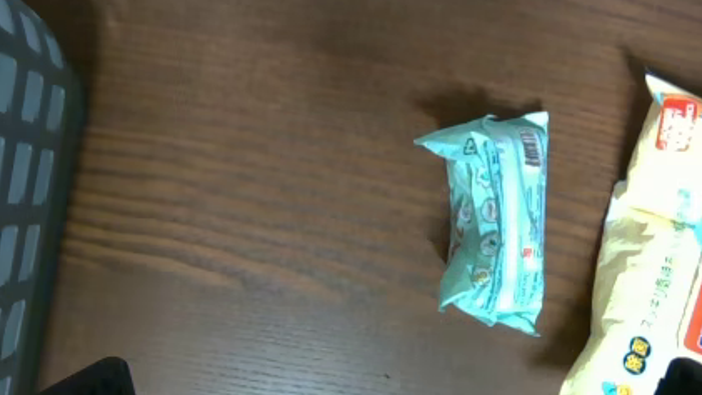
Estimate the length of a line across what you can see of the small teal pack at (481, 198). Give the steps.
True size ≈ 10.7 cm
Edge pixels: (481, 119), (481, 320)
Size in pixels = 320 − 119 = 201 px
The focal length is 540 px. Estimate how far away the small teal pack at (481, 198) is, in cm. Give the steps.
Depth = focal length × true size ÷ size in pixels = 540 × 10.7 ÷ 201 = 28.7 cm
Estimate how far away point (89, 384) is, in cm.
8.6
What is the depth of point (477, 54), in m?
0.328
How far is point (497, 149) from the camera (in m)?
0.281
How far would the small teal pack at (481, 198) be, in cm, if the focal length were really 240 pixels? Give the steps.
Depth = focal length × true size ÷ size in pixels = 240 × 10.7 ÷ 201 = 12.8 cm
